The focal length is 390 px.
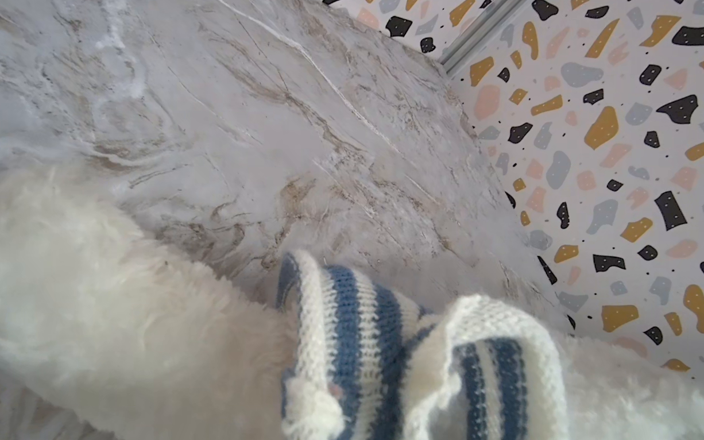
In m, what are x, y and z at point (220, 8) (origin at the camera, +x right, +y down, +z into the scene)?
(-0.145, -0.211, 0.432)

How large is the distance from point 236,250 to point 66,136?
13.5cm

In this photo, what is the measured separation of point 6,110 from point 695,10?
0.870 metres

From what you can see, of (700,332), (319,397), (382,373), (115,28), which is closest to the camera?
(319,397)

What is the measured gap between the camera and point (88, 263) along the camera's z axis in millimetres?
118

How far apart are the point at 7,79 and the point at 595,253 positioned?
819 mm

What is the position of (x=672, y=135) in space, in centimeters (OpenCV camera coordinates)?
(47.6, -11.3, 69.2)

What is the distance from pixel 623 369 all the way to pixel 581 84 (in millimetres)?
711

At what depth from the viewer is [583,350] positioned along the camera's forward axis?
17.5 cm

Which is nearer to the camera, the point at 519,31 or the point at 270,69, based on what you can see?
the point at 270,69

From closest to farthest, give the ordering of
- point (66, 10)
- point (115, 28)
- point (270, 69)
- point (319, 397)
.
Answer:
point (319, 397) < point (66, 10) < point (115, 28) < point (270, 69)

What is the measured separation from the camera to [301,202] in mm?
370

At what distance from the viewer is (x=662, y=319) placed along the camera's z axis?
2.214 ft

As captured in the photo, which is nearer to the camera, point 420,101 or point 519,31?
point 420,101

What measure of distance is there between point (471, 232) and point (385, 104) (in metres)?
0.211

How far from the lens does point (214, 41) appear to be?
39.8 centimetres

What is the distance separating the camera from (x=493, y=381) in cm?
11.9

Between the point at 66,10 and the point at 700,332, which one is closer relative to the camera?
the point at 66,10

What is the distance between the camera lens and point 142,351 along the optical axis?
0.119 metres

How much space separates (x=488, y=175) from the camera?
2.403ft

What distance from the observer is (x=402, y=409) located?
0.102 meters

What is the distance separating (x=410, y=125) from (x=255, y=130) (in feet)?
0.998

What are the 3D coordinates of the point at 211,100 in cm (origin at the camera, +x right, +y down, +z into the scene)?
(-13.1, -10.1, 35.3)
